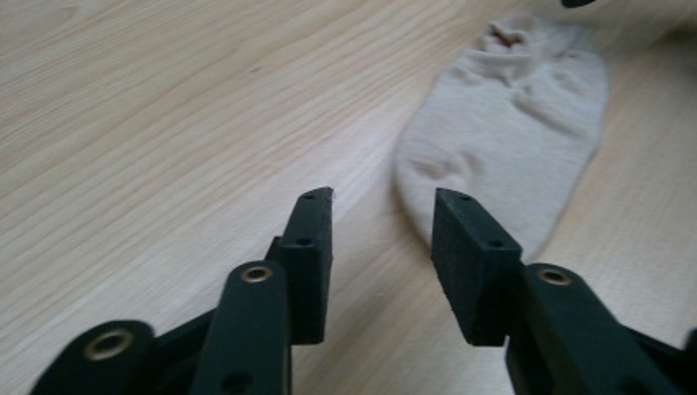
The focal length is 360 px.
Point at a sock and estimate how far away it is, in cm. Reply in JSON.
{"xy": [500, 139], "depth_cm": 17.9}
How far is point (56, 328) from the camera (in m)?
0.124
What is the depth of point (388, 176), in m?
0.163
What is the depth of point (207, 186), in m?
0.156
